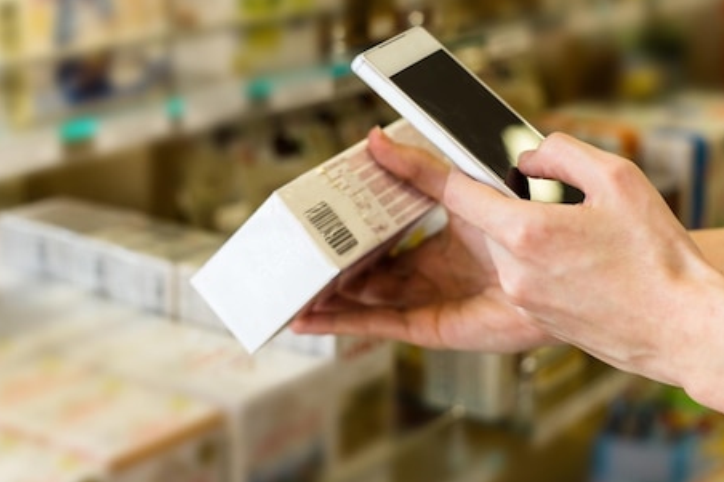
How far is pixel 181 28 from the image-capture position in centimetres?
142

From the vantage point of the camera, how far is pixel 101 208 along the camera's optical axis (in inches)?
51.1

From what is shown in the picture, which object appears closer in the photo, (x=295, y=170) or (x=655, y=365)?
(x=655, y=365)

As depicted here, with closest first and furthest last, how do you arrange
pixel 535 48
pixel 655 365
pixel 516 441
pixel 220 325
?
pixel 655 365, pixel 220 325, pixel 516 441, pixel 535 48

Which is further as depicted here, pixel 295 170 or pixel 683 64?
pixel 683 64

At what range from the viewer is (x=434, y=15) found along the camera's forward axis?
4.10 feet

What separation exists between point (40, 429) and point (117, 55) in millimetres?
442

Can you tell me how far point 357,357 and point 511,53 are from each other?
50 centimetres

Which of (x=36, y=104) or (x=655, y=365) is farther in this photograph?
(x=36, y=104)

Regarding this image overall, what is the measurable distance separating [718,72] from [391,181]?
1649mm

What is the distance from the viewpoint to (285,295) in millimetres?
832

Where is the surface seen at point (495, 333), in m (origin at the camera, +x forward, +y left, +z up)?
(0.98, -0.10, -0.07)

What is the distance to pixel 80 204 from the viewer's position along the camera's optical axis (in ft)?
4.33

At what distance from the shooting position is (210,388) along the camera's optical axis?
1118 millimetres

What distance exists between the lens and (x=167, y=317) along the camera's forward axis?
115 cm

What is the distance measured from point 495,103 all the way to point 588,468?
1123mm

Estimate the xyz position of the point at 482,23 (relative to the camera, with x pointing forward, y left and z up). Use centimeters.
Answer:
(166, -16, 28)

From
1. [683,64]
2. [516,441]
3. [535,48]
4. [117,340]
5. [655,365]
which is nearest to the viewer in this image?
[655,365]

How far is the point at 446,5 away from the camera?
1591 millimetres

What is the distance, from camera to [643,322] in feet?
2.53

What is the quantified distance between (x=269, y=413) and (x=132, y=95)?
404mm

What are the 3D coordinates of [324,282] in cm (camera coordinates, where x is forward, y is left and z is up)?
(82, 2, -3)

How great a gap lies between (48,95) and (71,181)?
113 millimetres
